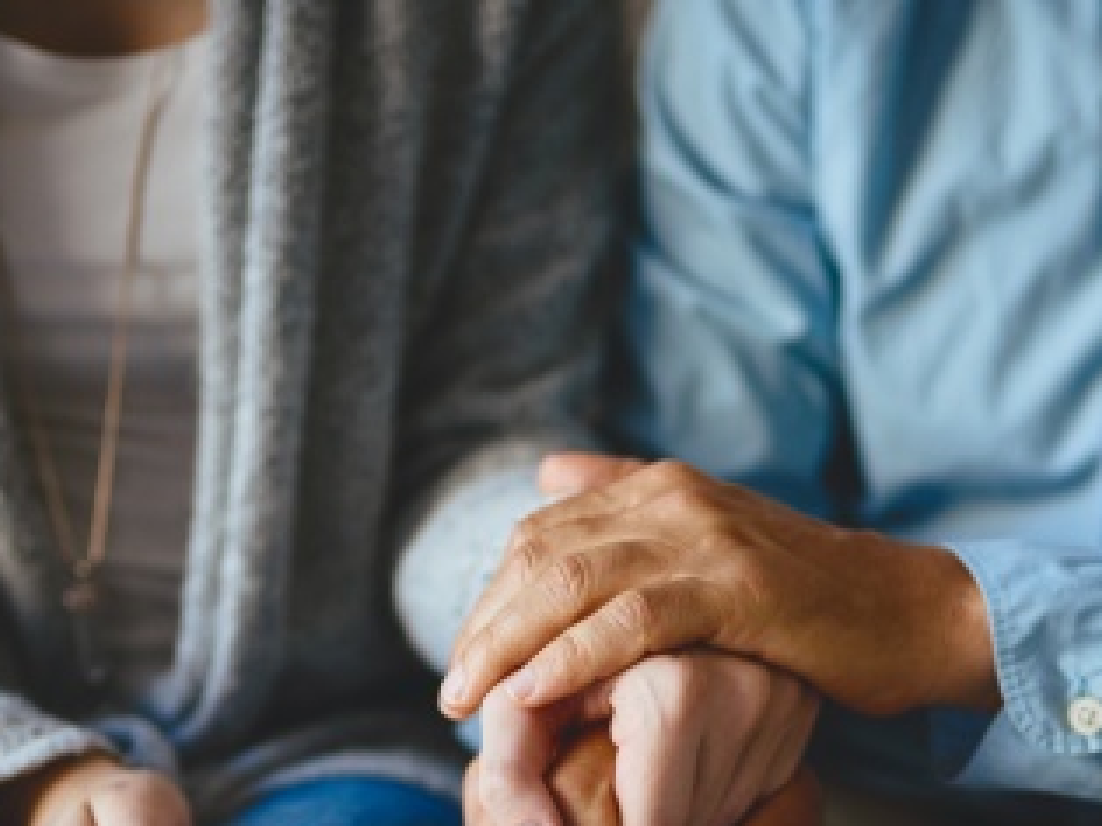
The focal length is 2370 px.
estimated depth of the thin gold necklace at (110,414) (centimeters) = 94.3
estimated depth of the shirt cuff at (1072,645) (centimeters) = 78.1
estimated depth of the white undershirt at (75,302) (centimeters) = 93.5
